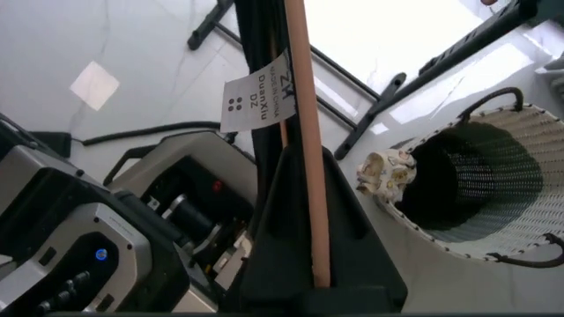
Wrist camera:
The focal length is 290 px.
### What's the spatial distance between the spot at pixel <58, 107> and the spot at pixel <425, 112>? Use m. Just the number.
1.426

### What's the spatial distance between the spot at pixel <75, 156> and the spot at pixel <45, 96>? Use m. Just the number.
0.267

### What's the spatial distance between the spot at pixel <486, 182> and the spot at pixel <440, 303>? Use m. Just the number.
0.494

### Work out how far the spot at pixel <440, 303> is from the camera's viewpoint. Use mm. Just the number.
1078

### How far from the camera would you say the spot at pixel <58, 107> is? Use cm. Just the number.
111.3

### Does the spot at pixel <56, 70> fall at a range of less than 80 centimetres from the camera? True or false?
false

